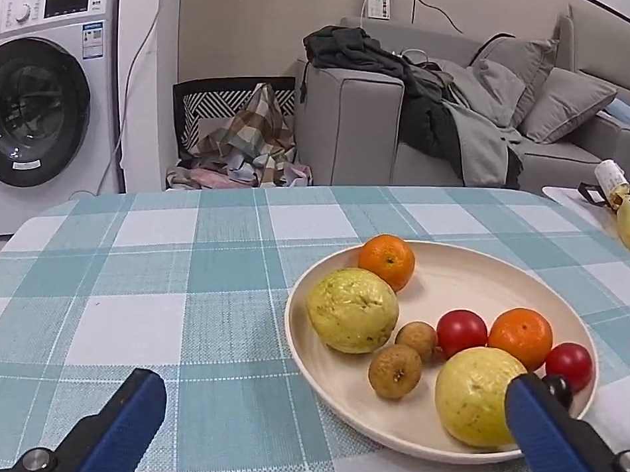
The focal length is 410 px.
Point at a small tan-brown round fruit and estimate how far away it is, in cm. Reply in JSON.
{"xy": [395, 372], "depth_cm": 19.9}
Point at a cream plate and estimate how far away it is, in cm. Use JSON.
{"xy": [453, 277], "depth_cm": 31.2}
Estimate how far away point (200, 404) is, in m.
0.20
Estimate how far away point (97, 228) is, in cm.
35.3
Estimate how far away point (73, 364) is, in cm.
20.5
